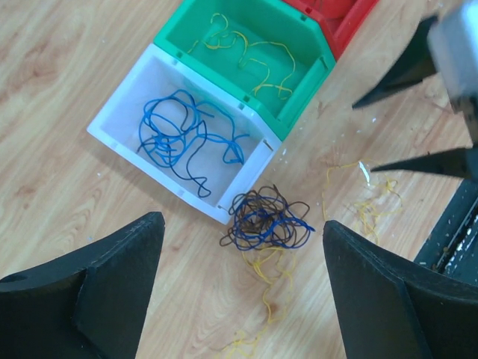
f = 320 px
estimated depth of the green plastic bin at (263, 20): 39.4 centimetres
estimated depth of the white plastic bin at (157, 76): 38.5 centimetres
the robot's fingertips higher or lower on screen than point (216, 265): higher
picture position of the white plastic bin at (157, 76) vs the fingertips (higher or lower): higher
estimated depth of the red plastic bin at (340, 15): 40.7 centimetres
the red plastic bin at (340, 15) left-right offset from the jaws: 11.7 centimetres right
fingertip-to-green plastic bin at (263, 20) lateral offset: 1.8 centimetres right
